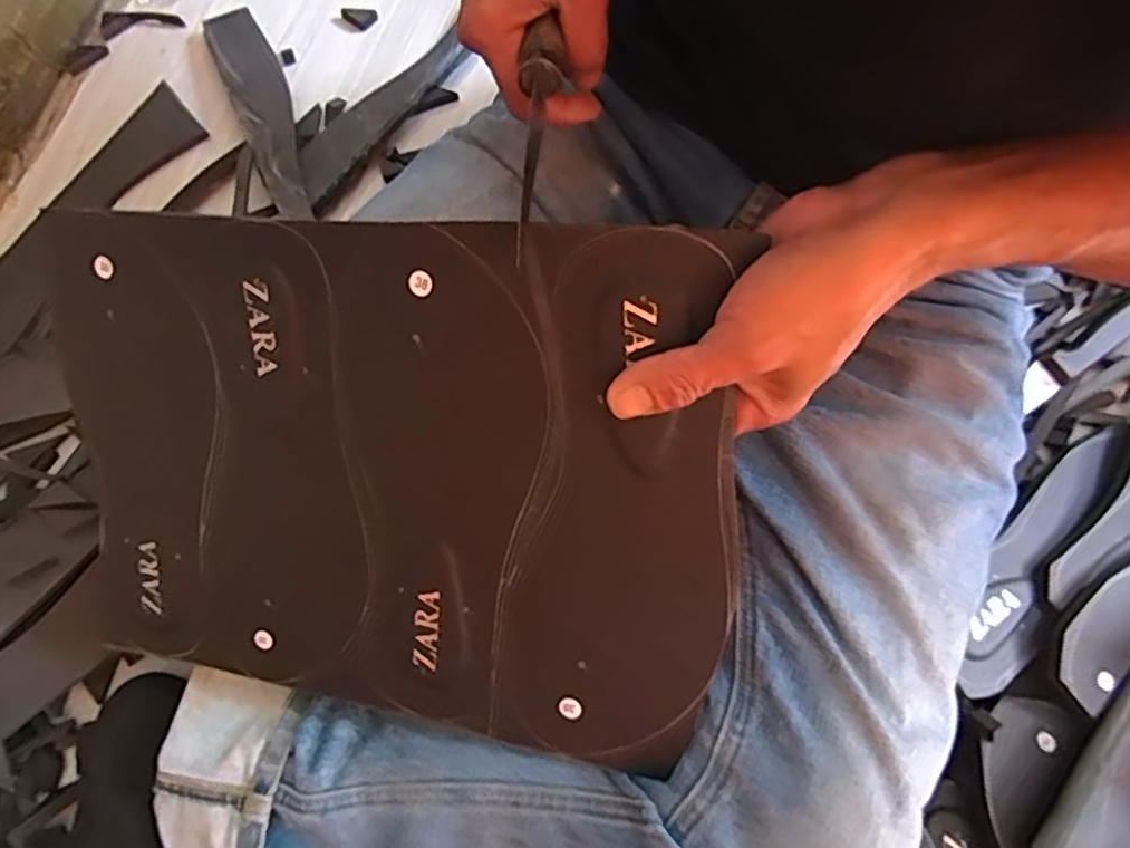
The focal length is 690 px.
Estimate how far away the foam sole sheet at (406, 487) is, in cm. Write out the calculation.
Opposite edges: (46, 243), (766, 243)
Physical size ≈ 35.3 cm
Size in pixels = 766 - 46 = 720 px
Distance = focal length * physical size / size in pixels = 690 * 35.3 / 720 = 33.8 cm
